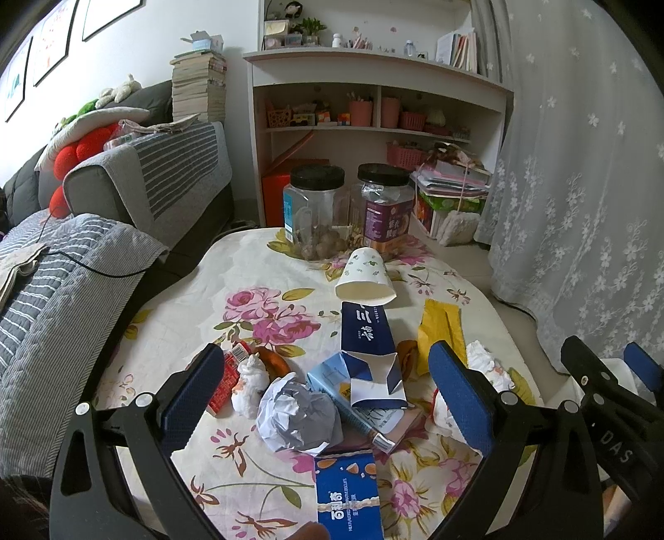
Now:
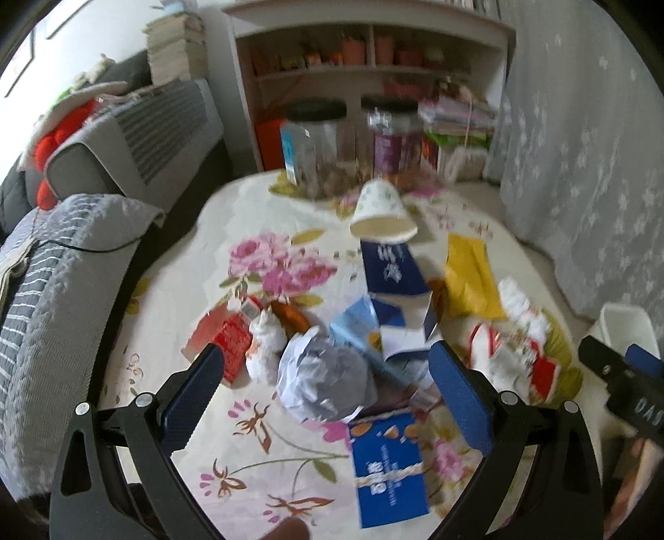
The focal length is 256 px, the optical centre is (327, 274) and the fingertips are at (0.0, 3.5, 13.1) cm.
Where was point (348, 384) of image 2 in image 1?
[317, 423]
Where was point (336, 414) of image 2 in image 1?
[303, 444]
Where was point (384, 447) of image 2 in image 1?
[345, 480]
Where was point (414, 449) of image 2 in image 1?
[373, 484]
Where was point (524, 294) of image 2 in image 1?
[490, 356]
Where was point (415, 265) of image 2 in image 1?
[388, 327]
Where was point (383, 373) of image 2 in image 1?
[349, 418]
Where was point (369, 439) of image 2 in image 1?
[332, 472]
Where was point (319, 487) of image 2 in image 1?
[284, 510]
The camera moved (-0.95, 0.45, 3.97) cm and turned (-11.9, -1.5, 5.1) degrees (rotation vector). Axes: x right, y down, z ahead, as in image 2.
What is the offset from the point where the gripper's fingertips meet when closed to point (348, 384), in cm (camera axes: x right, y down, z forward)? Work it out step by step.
In image 1: (317, 423)
Lens distortion: too large to triangulate
Estimated depth ≈ 16.7 cm
Right of the camera ≈ 1.5 cm
Down from the camera ≈ 7.7 cm
Offset = (right, down, depth) − fingertips = (1.5, 7.7, 16.7) − (0.0, 3.5, 13.1) = (1.5, 4.2, 3.6) cm
Would the fingertips close on that exact spot? no
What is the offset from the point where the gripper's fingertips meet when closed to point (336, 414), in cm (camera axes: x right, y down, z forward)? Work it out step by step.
In image 1: (303, 444)
Lens distortion: too large to triangulate
Estimated depth ≈ 14.5 cm
Right of the camera ≈ 0.6 cm
Down from the camera ≈ 8.9 cm
Offset = (right, down, depth) − fingertips = (0.6, 8.9, 14.5) − (0.0, 3.5, 13.1) = (0.6, 5.4, 1.4) cm
Would the fingertips close on that exact spot? no
